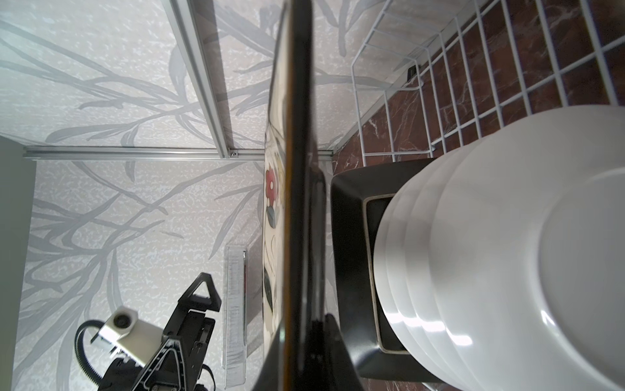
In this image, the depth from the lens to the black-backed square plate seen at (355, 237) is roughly 22.8 cm.
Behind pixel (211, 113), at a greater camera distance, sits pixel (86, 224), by 17.2 cm.
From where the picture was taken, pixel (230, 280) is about 68.2 cm away.
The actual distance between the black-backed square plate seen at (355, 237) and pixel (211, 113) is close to 44.0 cm.
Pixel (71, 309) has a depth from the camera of 63.4 cm.
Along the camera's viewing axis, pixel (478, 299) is 13.2 cm out.
